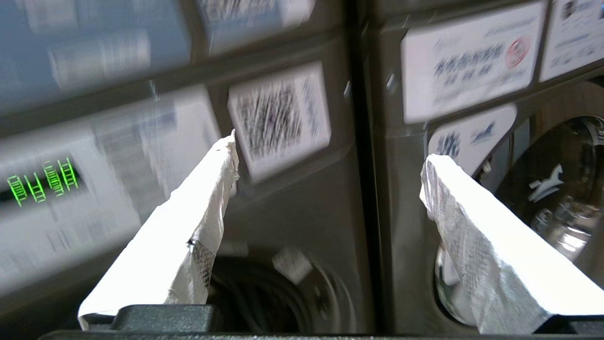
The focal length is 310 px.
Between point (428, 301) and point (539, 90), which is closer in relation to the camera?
point (539, 90)

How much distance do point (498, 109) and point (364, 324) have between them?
42.8 centimetres

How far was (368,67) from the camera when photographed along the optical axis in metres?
0.360

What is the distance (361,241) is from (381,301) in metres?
0.190

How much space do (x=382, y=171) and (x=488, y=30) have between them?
0.213 meters

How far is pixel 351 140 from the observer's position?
0.403 meters

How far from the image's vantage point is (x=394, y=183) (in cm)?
44.1

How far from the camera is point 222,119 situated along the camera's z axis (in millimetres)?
319

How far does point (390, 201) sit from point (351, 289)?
0.165 meters

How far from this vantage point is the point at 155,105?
11.30 inches

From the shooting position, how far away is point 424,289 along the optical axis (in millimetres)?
572

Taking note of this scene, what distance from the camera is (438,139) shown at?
16.12 inches

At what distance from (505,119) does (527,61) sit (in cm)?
8.1

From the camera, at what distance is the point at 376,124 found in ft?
1.303

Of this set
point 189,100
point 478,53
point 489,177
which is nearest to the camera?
point 189,100

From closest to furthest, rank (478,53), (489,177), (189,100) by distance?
(189,100)
(478,53)
(489,177)

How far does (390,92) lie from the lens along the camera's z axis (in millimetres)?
367

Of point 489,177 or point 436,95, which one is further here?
point 489,177

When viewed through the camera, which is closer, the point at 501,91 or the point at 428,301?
the point at 501,91

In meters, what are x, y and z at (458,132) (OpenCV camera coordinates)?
(0.214, -0.056, 0.419)

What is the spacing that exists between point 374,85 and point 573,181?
545mm

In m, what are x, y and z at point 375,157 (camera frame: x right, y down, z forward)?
(0.102, -0.023, 0.426)

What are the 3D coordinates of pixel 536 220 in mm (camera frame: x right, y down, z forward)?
(474, 95, 614)
